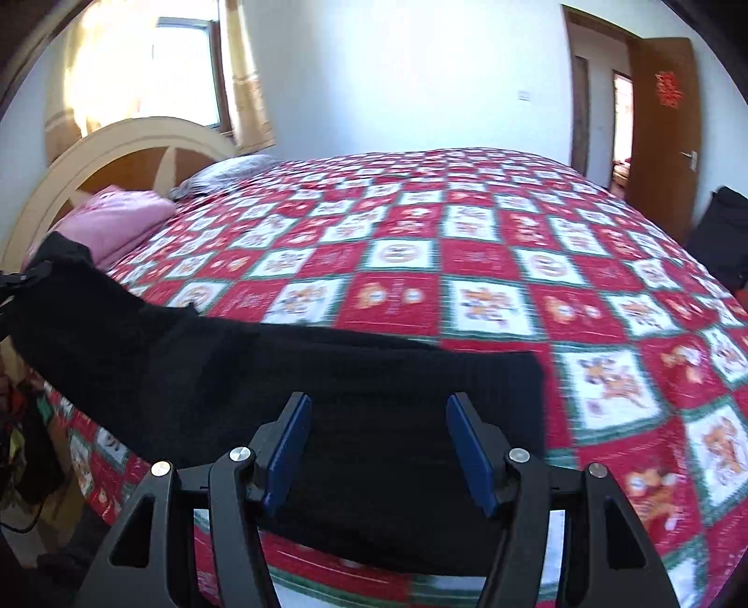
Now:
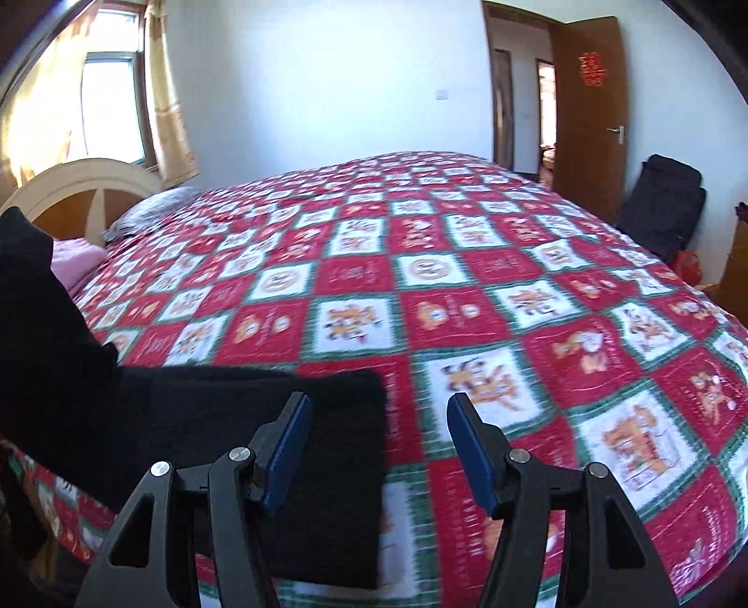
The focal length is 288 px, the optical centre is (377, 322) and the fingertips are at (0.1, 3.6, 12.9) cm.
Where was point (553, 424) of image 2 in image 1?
[669, 423]
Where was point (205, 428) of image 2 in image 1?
[336, 399]
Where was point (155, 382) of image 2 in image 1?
[259, 340]
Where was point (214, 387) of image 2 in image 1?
[347, 353]
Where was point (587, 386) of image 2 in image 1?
[692, 393]
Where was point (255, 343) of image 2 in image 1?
[385, 311]
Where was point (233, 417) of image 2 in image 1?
[383, 390]
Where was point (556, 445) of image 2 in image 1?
[673, 439]
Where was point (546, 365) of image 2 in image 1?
[659, 371]
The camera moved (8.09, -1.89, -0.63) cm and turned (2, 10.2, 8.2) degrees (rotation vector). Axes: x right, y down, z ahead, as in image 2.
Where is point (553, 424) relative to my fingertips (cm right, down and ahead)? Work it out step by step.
In image 1: (669, 423)
Lens distortion: too large to triangulate
Depth by eye ≈ 15.4 cm
Right of the camera ≈ 11.6 cm
Down from the camera ≈ 6.7 cm
From the fingertips = (right, down, depth) − fingertips = (11.6, 6.7, 15.4) − (0.1, 3.6, 12.9) = (11.5, 3.1, 2.5) cm
If I closed now, would that point be between the fingertips? no
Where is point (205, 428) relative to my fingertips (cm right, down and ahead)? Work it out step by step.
In image 1: (336, 399)
Lens distortion: too large to triangulate
Depth by eye ≈ 18.4 cm
Right of the camera ≈ -13.3 cm
Down from the camera ≈ 8.3 cm
From the fingertips = (right, down, depth) − fingertips = (-13.3, 8.3, 18.4) − (0.1, 3.6, 12.9) = (-13.4, 4.7, 5.5) cm
If I closed now, would that point be between the fingertips? no
